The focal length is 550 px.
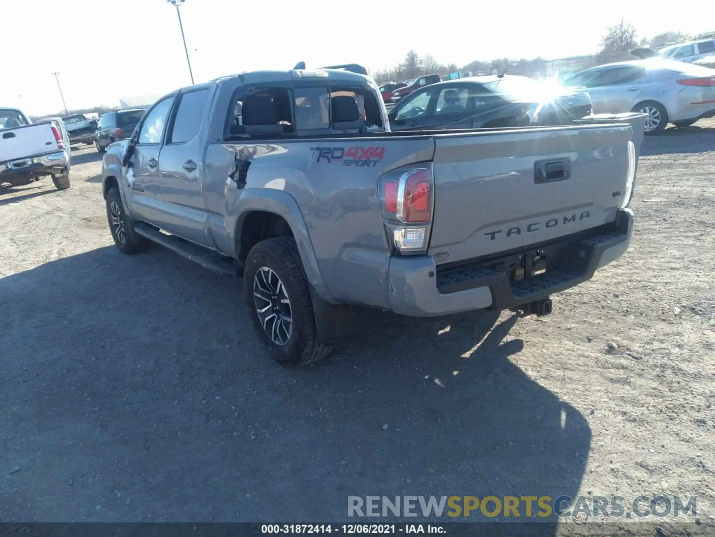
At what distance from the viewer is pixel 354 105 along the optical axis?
531 cm

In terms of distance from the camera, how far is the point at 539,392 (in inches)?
136

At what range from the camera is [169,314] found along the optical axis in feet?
16.9

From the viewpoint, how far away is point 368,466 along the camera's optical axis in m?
2.94

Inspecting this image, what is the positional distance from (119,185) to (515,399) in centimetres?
551

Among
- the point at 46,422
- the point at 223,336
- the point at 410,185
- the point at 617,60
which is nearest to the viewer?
the point at 410,185

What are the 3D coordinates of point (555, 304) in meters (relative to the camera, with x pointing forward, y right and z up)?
(4.66, 1.68, -0.30)

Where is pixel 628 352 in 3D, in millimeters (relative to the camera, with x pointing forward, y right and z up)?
(3791, 1862, -581)

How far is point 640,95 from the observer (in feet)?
39.7

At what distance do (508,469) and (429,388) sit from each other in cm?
88

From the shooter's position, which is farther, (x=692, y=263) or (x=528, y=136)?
(x=692, y=263)

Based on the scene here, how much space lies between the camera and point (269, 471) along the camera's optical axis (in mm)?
2945

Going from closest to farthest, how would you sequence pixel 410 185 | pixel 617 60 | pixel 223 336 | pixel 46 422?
pixel 410 185 < pixel 46 422 < pixel 223 336 < pixel 617 60

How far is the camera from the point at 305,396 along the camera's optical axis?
143 inches

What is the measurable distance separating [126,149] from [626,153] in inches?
208

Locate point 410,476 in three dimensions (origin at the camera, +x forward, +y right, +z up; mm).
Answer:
(2838, 272, -1070)

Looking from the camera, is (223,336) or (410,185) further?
(223,336)

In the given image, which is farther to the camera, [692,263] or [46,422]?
[692,263]

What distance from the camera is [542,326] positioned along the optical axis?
14.2 ft

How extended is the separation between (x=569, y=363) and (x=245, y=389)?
2214 millimetres

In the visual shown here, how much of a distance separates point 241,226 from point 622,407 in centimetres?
286

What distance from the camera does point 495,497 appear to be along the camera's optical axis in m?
2.66

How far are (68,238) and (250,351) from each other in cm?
555
